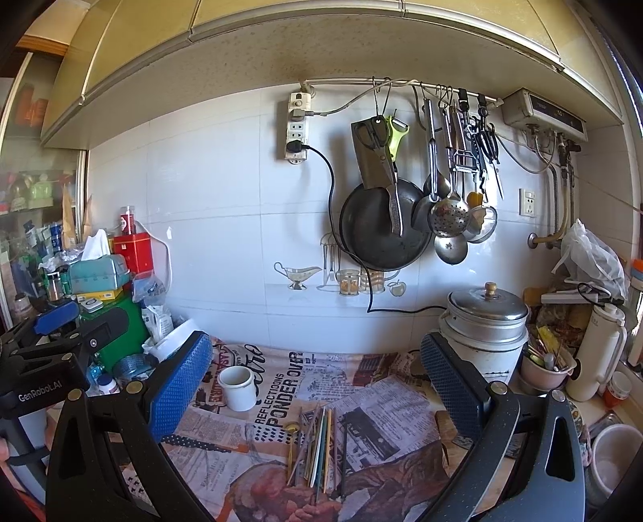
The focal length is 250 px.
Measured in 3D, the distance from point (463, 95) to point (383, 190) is 364 millimetres.
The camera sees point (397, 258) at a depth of 589 millimetres.
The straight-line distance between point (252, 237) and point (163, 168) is 406 millimetres.
